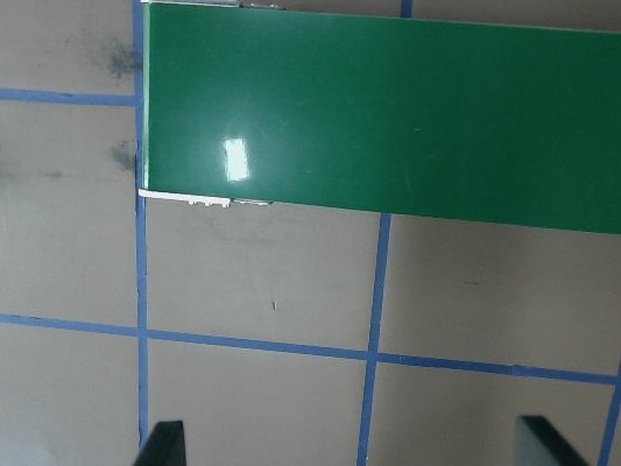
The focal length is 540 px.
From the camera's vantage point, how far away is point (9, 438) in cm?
61.5

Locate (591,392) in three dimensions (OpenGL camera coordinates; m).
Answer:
(0.276, -0.156, -0.530)

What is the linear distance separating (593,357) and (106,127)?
0.522m

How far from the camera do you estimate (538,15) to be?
460 mm

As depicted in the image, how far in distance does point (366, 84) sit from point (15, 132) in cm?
35.5

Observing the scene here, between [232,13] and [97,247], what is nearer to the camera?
[232,13]

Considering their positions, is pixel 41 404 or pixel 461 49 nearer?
pixel 461 49

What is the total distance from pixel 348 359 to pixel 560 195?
0.840 ft

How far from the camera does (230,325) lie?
1.818 ft

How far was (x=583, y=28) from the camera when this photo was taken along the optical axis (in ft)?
1.502

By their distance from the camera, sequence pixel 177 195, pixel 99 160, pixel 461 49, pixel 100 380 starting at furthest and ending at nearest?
pixel 100 380 → pixel 99 160 → pixel 177 195 → pixel 461 49

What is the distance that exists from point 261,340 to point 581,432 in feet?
1.100

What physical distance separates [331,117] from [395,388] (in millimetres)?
288

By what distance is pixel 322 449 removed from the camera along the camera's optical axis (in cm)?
57.5

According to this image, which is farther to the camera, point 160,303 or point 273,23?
point 160,303

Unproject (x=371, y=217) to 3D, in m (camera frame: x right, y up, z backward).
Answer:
(0.058, 0.015, -0.514)

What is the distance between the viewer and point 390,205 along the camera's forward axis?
0.438 meters

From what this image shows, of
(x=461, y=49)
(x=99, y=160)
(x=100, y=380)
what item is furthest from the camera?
(x=100, y=380)

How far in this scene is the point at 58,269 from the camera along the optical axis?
0.560m

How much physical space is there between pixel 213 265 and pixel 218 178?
12.4 centimetres

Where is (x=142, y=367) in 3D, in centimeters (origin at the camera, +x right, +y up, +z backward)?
(-18.0, -14.4, -57.6)

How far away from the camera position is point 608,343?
0.517m

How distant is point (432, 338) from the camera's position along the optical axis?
0.535 metres
